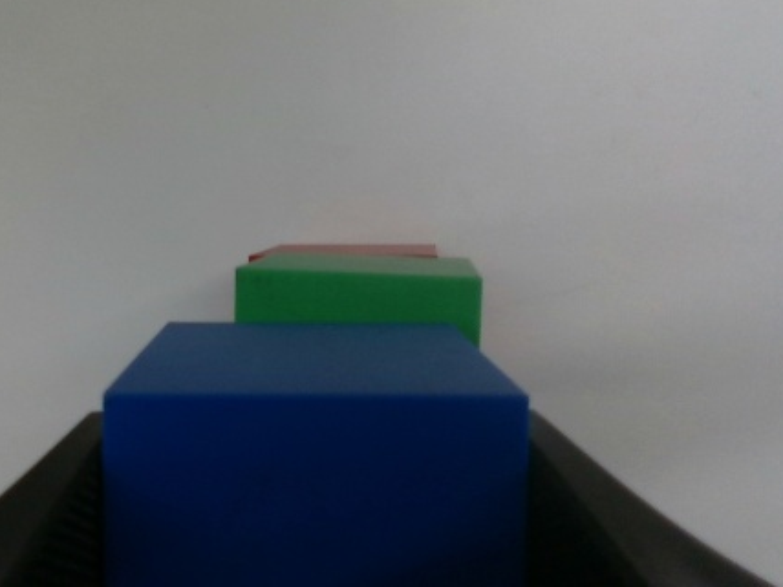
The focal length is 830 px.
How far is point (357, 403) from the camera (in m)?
0.106
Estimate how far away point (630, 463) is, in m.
0.258
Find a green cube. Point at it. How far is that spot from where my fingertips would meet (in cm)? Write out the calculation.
Where the fingertips would meet: pixel (327, 476), depth: about 11.9 cm
Green cube: pixel (359, 302), depth: about 16.7 cm
Ahead = object depth - fingertip depth = 16.7 - 11.9 = 4.8 cm
Right of the fingertips: about 0.9 cm
Down from the fingertips: about -2.2 cm
Distance = sqrt(ahead^2 + right^2 + down^2) = sqrt(4.8^2 + 0.9^2 + (-2.2)^2) = 5.4 cm
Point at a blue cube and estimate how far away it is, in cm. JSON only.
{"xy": [315, 459], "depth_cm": 10.7}
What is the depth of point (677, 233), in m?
0.251
